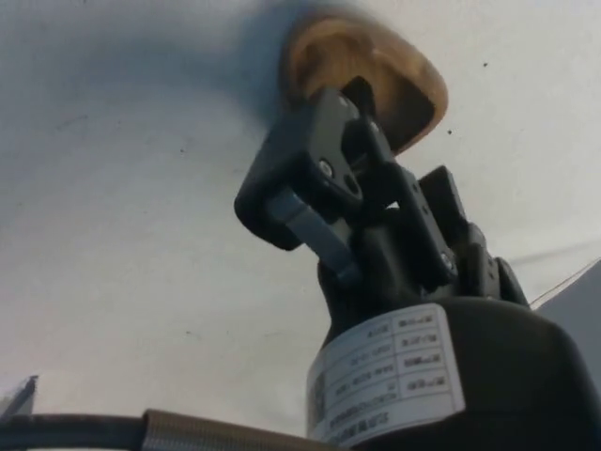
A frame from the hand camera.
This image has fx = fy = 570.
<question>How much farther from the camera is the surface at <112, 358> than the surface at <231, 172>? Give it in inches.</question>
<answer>4.1 in.</answer>
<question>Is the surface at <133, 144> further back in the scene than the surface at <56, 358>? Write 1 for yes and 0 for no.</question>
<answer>0</answer>
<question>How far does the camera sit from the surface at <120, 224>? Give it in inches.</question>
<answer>11.6 in.</answer>
